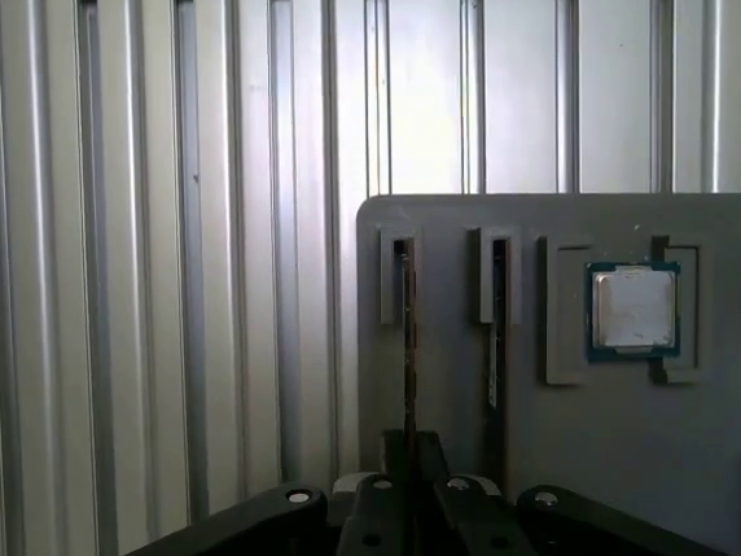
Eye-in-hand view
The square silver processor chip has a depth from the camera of 8 inches.
